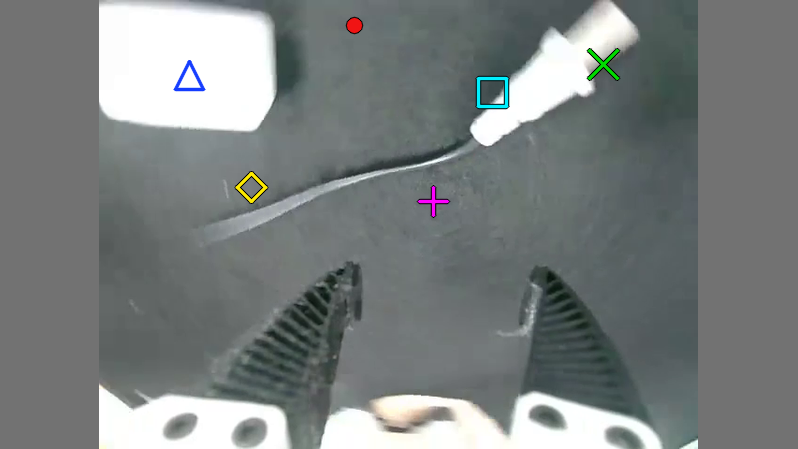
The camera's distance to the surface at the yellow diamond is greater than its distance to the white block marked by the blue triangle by 1.8 inches.
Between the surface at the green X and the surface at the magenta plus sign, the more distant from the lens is the surface at the magenta plus sign.
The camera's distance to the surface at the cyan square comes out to 5.7 inches.
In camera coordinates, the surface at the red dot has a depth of 5.3 inches.
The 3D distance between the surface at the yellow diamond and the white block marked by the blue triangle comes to 2.2 inches.
